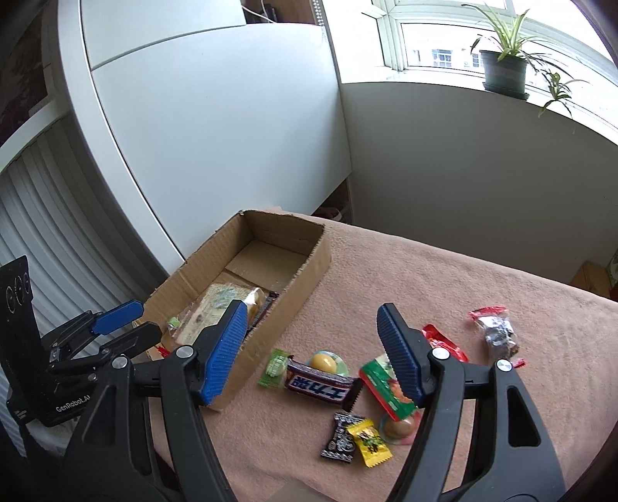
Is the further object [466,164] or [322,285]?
[466,164]

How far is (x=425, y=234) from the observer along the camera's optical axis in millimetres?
777

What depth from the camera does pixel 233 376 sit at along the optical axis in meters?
0.198

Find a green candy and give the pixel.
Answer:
[274,366]

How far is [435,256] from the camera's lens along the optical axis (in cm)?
29.8

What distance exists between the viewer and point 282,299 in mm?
236

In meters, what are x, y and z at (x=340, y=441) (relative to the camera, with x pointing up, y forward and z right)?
(-0.175, 0.156, 0.027)

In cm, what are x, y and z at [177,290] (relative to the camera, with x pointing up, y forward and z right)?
(-6.7, 30.0, -19.0)

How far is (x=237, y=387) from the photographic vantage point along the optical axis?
8.31 inches

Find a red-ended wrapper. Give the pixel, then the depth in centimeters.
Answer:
[496, 327], 18.1 centimeters

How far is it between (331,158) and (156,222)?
1.716 feet

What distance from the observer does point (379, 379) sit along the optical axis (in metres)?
0.197

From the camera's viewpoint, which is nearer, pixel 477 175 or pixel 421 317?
pixel 421 317

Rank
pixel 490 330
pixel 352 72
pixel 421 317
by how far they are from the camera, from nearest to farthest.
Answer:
pixel 490 330
pixel 421 317
pixel 352 72

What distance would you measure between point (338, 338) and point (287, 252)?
0.163 meters

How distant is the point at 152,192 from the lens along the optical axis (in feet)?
0.952

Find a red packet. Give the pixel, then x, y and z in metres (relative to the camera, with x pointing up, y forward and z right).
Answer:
(443, 339), at (-0.101, 0.207, 0.140)

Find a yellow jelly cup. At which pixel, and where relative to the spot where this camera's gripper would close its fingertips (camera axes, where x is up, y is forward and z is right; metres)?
(325, 362), offset (-0.082, 0.088, 0.014)

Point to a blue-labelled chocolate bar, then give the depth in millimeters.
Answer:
(321, 386), 189 millimeters

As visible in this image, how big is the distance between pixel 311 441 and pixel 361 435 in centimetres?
5.0

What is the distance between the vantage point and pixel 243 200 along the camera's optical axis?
451 mm

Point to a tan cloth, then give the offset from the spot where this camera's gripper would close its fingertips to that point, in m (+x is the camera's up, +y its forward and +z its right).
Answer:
[443,278], offset (-0.008, 0.141, 0.171)

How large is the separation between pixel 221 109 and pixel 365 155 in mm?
506
